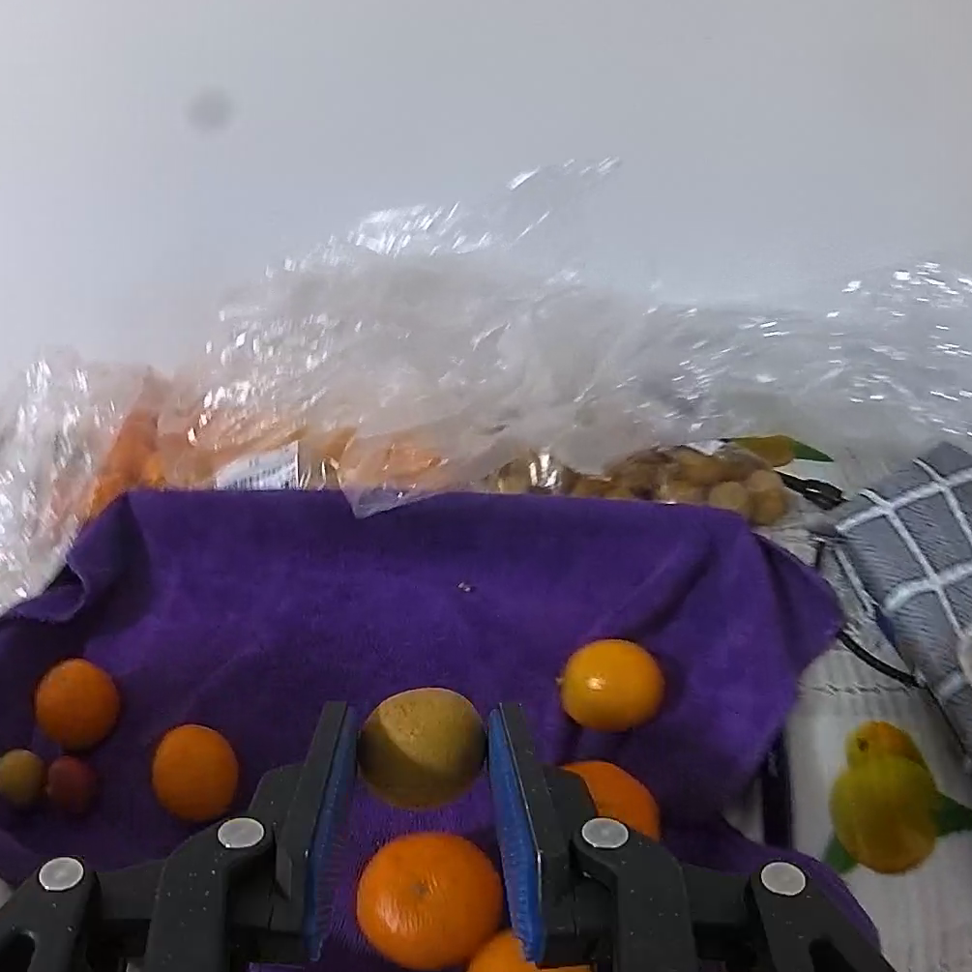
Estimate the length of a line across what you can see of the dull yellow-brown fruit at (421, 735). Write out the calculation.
Actual size ≈ 2.4 cm
Opposite edges: (421, 689), (421, 809)
Size in pixels = 809 - 689 = 120 px
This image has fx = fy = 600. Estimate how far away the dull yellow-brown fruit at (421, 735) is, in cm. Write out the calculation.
Depth = focal length * actual size / size in pixels = 600 * 2.4 / 120 = 12.0 cm
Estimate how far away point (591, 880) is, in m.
0.072
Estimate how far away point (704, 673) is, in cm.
19.2
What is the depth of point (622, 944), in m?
0.056
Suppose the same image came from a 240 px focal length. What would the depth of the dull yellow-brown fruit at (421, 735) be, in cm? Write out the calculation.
Depth = focal length * actual size / size in pixels = 240 * 2.4 / 120 = 4.8 cm
